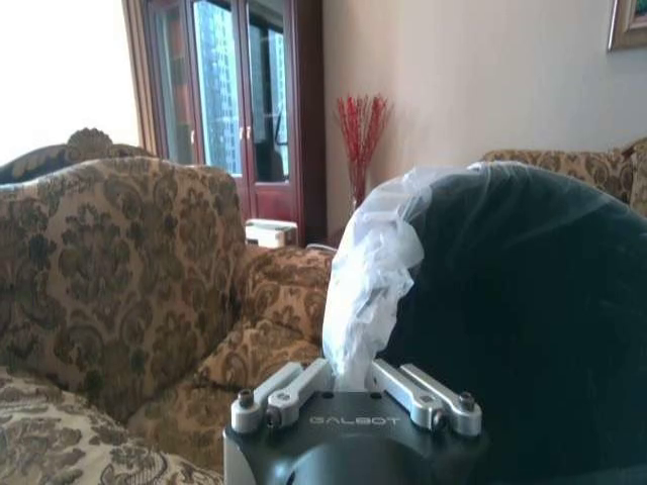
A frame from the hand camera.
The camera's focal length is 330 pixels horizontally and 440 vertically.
From where this photo was taken, how far away is point (620, 80)? No need to be exact.
Answer: 1.9 metres
Check whether the distance from the camera to point (258, 70) exceeds 1.1 metres. True or false?
Answer: true
How far back from the lens is point (422, 74)? No need to be exact.
Answer: 2.3 metres
Can you tell if the crumpled liner at pixel (368, 274) is more than 0.1 metres away from the camera? True or false?
Answer: true
what is distance of point (158, 141) to the camera
No need to be exact.
Answer: 2.9 metres
From the camera, how far is point (516, 36)? No need to be exact.
Answer: 2.0 metres
What distance separates point (336, 175) from the camera? No need to be exact.
Answer: 2.7 metres
